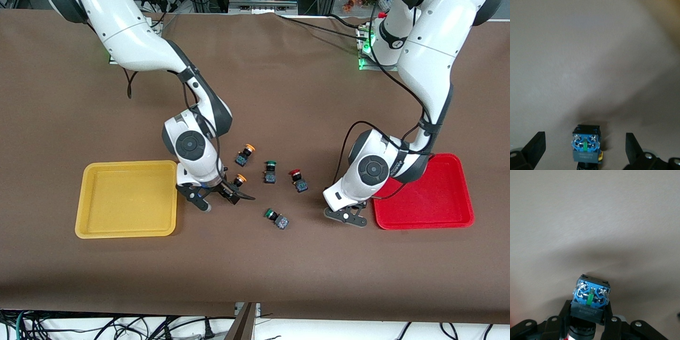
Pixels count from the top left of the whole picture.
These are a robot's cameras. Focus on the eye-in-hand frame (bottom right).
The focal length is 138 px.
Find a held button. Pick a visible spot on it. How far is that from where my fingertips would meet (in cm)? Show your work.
Where the fingertips would meet: pixel (587, 308), depth ~ 16.4 cm
Held button: pixel (591, 297), depth ~ 14.1 cm
Ahead = object depth - fingertip depth = 14.1 - 16.4 = -2.3 cm
Right of the fingertips ~ 0.5 cm
Down from the fingertips ~ -2.0 cm
Total distance = sqrt(ahead**2 + right**2 + down**2) = sqrt((-2.3)**2 + 0.5**2 + (-2.0)**2) = 3.1 cm
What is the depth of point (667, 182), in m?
0.162
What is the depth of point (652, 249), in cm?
17.1
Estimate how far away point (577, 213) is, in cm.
16.8
